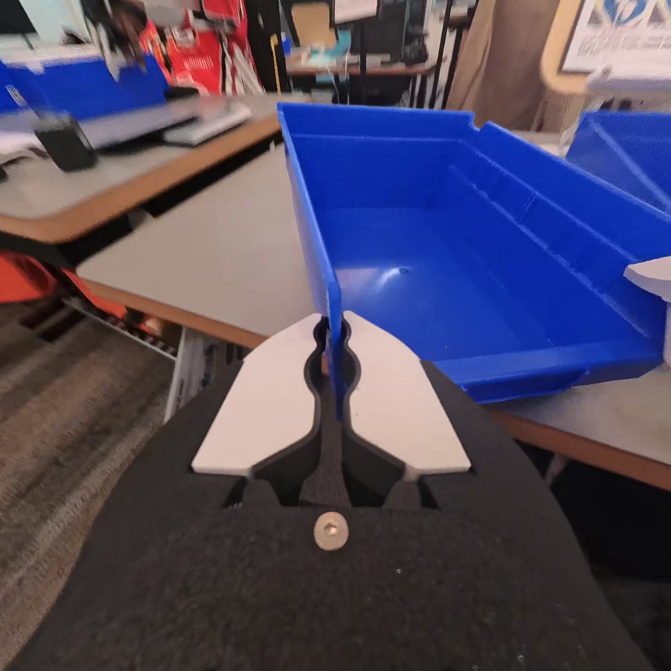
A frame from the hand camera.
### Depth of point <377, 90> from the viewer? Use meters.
2.112 meters

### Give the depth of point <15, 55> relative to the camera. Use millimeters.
611 millimeters

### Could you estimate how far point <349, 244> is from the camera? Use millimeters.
298 millimeters

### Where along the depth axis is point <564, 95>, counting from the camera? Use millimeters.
1234 millimeters

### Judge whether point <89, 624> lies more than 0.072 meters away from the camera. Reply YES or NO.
NO

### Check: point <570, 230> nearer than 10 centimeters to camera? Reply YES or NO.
NO

